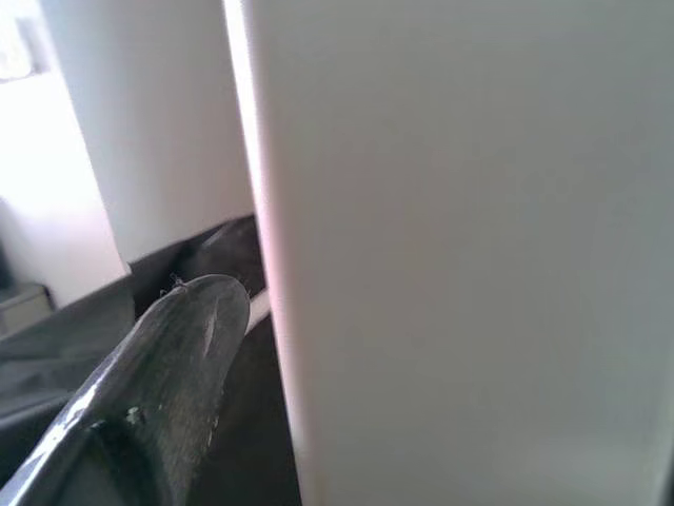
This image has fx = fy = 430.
Say the depth of the spot at pixel 192,348. Measure in m. Use a full sentence.
In camera coordinates, the spot at pixel 192,348 has a depth of 0.074 m.

how far is the spot at pixel 179,339 from the spot at pixel 226,297 in real life
Measure in m. Use a full sentence.
The distance separating the spot at pixel 226,297 and the spot at pixel 179,339 is roughly 0.011 m.

Give me the depth of the spot at pixel 176,391. Measure in m. Use a full sentence.
Along the camera's viewing axis, the spot at pixel 176,391 is 0.074 m out.

How far is the spot at pixel 196,313 from me, looking through this camera? Measure in m. Use a full sentence.
From the viewpoint of this photo, the spot at pixel 196,313 is 0.071 m away.

Find the distance between the spot at pixel 196,313 and the spot at pixel 192,348. Measure in m. Use a full sentence.
The spot at pixel 196,313 and the spot at pixel 192,348 sit about 0.007 m from each other.

What's the distance to the spot at pixel 179,339 from the camera position? Measure in m. Use a full sentence.
The camera is separated from the spot at pixel 179,339 by 0.070 m.

How far back from the lens is the spot at pixel 232,324? Measure in m. Use a full sentence.
Measured from the camera, the spot at pixel 232,324 is 0.078 m away.

Between the spot at pixel 204,335 and the spot at pixel 176,391, how far is it? Measure in m. Use a full sentence.
In the real scene, the spot at pixel 176,391 and the spot at pixel 204,335 are separated by 0.011 m, point to point.

